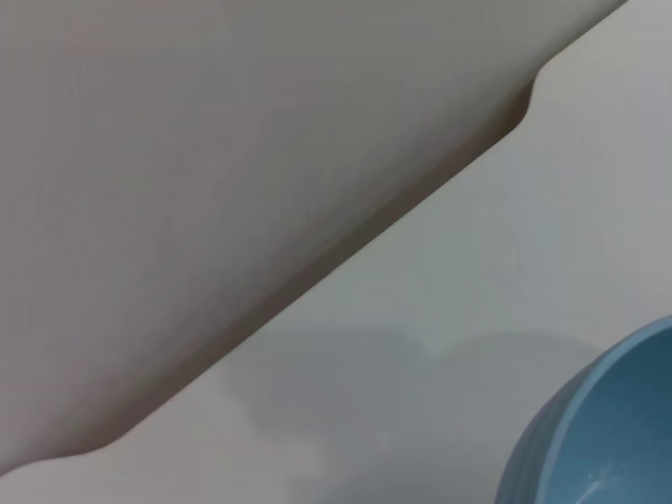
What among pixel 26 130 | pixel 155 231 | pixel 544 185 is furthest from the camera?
pixel 544 185

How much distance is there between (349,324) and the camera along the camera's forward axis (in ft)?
1.167

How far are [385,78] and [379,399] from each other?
169 millimetres

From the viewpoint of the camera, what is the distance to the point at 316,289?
37.0 centimetres

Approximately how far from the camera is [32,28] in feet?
0.654

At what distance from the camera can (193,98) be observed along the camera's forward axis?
26.0 cm

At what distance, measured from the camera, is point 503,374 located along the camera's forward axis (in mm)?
331

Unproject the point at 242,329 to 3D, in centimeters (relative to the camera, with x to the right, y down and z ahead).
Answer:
(-5.5, 4.7, 40.1)

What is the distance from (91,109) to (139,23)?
1.39 inches

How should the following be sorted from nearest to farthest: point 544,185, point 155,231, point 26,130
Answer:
1. point 26,130
2. point 155,231
3. point 544,185

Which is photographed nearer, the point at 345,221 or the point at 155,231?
the point at 155,231

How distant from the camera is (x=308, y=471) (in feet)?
1.040

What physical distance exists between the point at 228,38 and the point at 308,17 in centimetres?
4.0

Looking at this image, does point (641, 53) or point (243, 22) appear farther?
point (641, 53)

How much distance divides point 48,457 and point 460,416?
0.222 metres

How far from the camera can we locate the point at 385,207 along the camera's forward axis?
0.427 m

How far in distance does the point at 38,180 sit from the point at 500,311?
23.7 centimetres

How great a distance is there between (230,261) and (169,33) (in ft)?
0.470

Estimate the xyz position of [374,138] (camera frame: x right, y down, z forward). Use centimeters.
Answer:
(2.6, -6.7, 36.8)

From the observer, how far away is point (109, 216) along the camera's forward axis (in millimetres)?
271

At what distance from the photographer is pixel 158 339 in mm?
351

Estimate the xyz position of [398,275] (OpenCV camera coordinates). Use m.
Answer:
(0.040, 0.012, 0.368)
